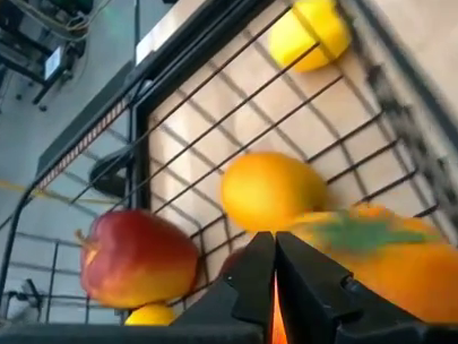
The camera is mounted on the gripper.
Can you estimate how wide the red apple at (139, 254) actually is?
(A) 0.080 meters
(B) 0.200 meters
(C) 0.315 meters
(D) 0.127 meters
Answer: (A)
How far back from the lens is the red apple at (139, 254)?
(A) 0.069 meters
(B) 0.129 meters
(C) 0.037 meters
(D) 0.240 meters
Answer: (D)
